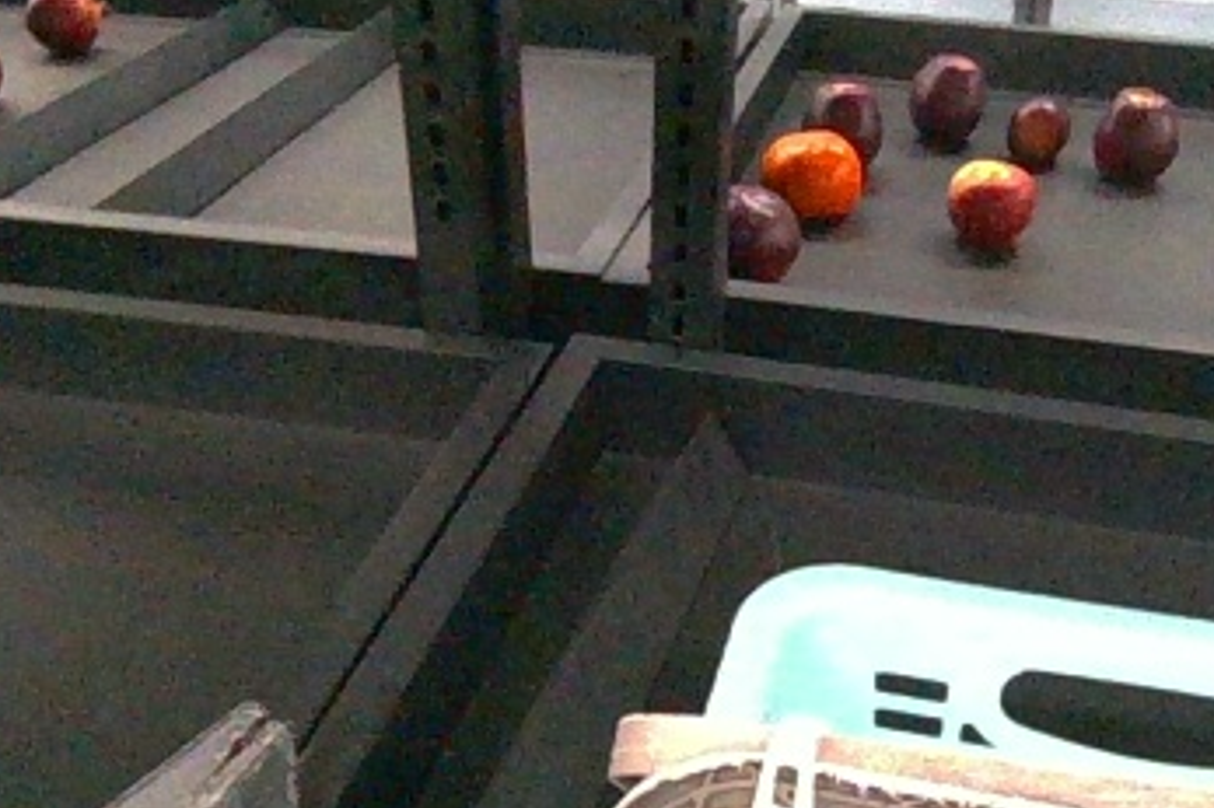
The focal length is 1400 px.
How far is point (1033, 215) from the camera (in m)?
1.299
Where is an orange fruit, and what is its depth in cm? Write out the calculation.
Position in the image: (813, 166)
Opposite edges: (760, 176), (862, 176)
Size in pixels = 862 - 760 = 102 px
Physical size ≈ 9.0 cm
Depth = focal length · physical size / size in pixels = 1400 · 9.0 / 102 = 123.5 cm
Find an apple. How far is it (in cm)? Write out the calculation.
Position in the image: (1138, 138)
Opposite edges: (1117, 179), (1160, 95)
Size in pixels = √((1160 - 1117)² + (179 - 95)²) = 94 px
Physical size ≈ 8.7 cm
Depth = focal length · physical size / size in pixels = 1400 · 8.7 / 94 = 129.6 cm
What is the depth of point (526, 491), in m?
0.761
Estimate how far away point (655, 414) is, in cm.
88.6
